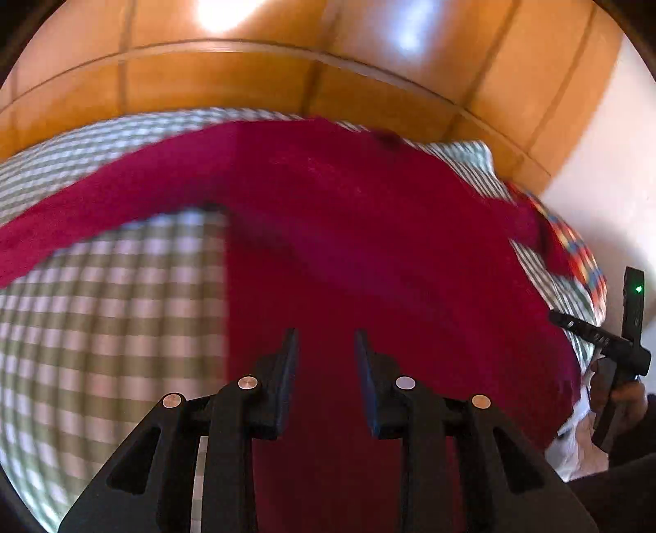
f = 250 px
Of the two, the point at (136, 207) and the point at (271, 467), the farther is the point at (136, 207).
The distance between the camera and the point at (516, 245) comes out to 38 centimeters.
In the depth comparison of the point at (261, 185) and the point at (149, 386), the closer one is the point at (149, 386).
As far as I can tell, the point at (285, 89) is 39 centimeters from the camera.
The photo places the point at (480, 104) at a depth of 46 centimeters.
